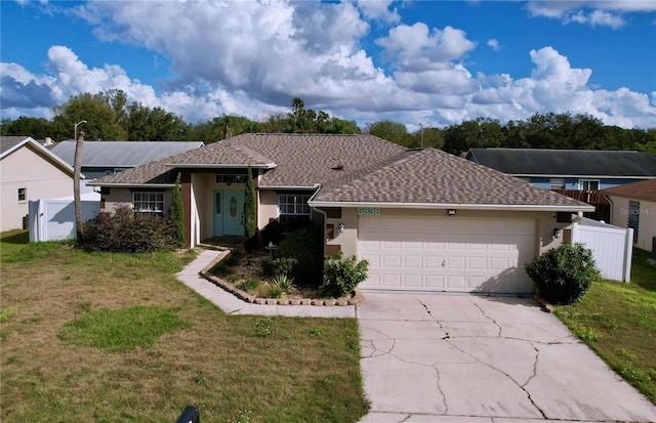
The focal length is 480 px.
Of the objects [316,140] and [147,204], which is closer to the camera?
[147,204]

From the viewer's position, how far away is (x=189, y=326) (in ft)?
32.1

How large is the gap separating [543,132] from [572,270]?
4649 centimetres

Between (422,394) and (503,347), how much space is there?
268 centimetres

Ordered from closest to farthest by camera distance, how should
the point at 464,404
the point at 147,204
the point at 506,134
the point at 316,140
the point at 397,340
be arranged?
the point at 464,404, the point at 397,340, the point at 147,204, the point at 316,140, the point at 506,134

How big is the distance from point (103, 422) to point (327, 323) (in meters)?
4.94

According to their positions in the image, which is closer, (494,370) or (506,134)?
(494,370)

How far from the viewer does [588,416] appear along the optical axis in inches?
259

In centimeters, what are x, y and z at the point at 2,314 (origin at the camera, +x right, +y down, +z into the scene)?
(-708, 225, 1036)

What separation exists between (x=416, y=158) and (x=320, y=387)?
9.64 m

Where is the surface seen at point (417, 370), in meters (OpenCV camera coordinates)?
(1.49, 2.65, 7.93)

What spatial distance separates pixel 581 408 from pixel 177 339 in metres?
6.84

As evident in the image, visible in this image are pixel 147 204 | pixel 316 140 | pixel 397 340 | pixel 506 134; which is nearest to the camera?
pixel 397 340

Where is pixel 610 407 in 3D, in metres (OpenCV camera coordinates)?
(4.06, 2.82, 6.86)

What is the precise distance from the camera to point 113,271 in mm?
14383

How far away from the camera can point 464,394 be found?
713 cm

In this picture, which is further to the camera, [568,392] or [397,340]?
[397,340]

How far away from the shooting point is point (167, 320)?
33.1ft

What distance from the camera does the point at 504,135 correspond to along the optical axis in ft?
192

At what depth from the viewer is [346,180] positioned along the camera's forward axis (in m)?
14.6

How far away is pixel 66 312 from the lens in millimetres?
10547

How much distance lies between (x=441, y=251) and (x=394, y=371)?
526cm

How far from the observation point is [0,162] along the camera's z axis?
23.1 m
